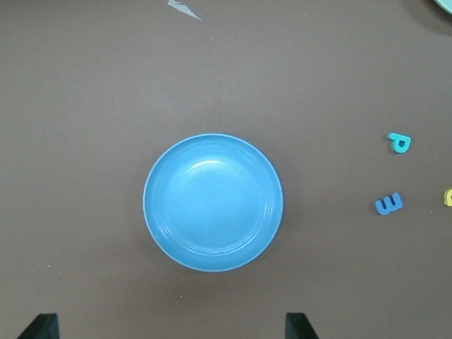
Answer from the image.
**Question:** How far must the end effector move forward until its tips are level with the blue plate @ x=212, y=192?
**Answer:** The fingertips would draw even with the blue plate @ x=212, y=192 after a forward move of 15.6in.

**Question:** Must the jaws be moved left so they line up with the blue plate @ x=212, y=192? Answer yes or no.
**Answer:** No.

